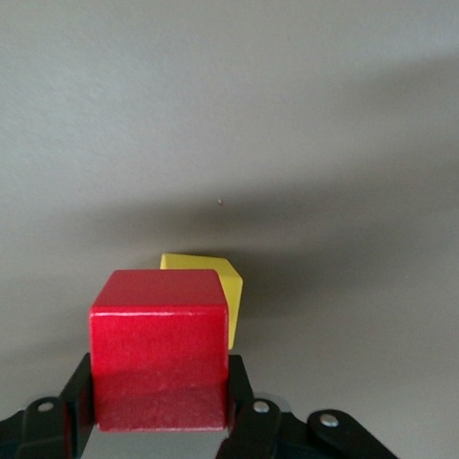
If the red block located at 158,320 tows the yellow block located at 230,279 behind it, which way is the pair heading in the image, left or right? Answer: left
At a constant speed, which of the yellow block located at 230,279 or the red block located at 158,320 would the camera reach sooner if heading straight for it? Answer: the red block
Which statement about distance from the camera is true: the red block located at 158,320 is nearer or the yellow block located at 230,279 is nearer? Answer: the red block is nearer
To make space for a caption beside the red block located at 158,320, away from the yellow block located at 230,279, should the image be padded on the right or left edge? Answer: left
